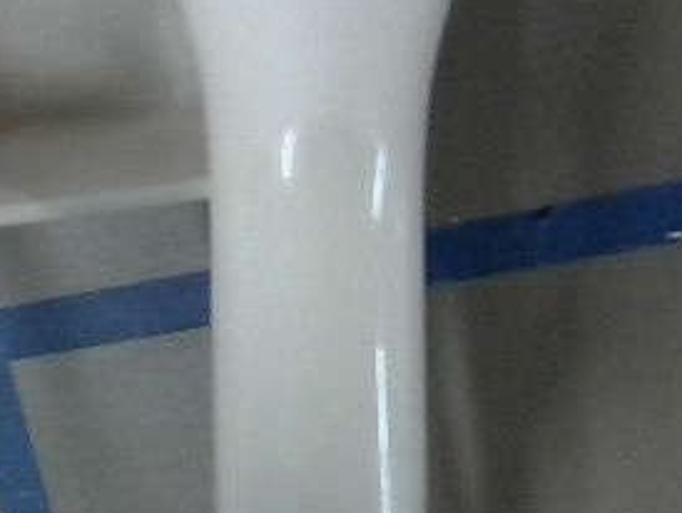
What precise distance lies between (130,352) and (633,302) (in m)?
0.08

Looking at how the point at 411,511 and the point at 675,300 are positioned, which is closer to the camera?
the point at 411,511

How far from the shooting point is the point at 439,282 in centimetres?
19.4

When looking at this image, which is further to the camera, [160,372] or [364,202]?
[160,372]

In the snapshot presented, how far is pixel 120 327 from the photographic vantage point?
19.6 centimetres

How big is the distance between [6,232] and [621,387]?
0.11 meters

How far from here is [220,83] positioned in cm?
13.2

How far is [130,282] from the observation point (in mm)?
193

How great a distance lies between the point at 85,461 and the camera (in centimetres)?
20.3

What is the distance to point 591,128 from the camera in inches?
7.40

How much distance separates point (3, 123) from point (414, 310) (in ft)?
0.26

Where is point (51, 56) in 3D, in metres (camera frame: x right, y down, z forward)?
(-0.044, -0.031, 0.176)

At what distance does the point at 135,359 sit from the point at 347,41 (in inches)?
3.47

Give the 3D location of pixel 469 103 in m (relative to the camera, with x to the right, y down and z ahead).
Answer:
(0.020, -0.024, 0.186)

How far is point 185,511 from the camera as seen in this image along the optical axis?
0.21 meters

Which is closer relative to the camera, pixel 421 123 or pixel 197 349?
pixel 421 123

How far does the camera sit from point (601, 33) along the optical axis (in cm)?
18.4

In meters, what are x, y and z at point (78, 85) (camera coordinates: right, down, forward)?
(-0.040, -0.026, 0.177)

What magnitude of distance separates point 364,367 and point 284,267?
0.01 meters

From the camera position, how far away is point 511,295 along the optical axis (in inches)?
7.69
